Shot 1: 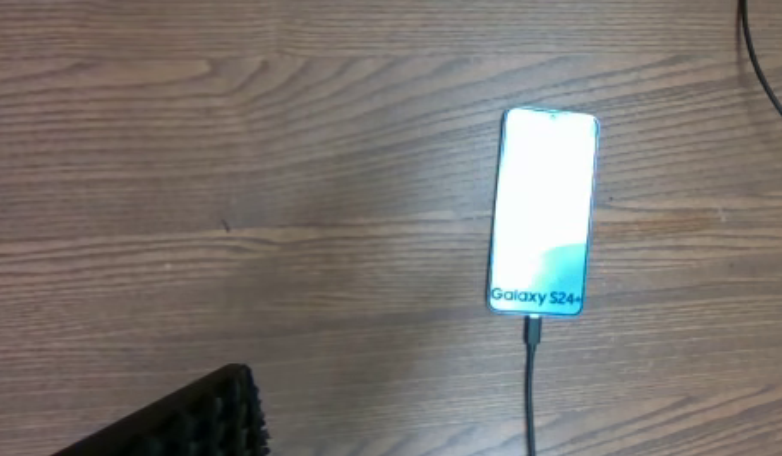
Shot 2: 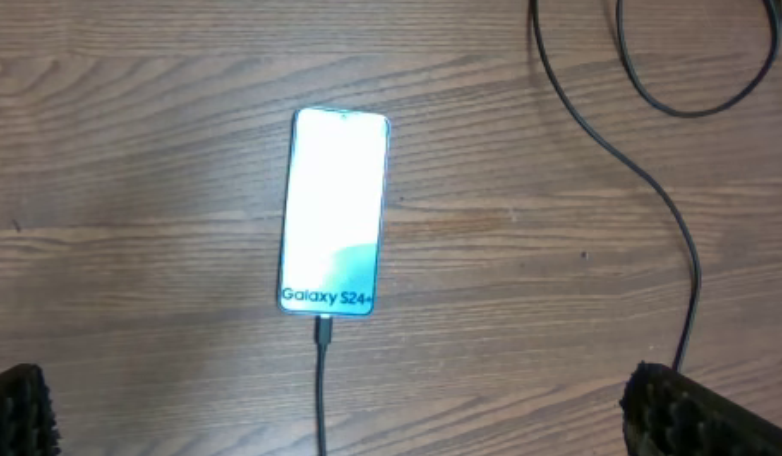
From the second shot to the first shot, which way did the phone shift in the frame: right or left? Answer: Right.
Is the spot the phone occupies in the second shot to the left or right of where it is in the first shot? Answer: Left.
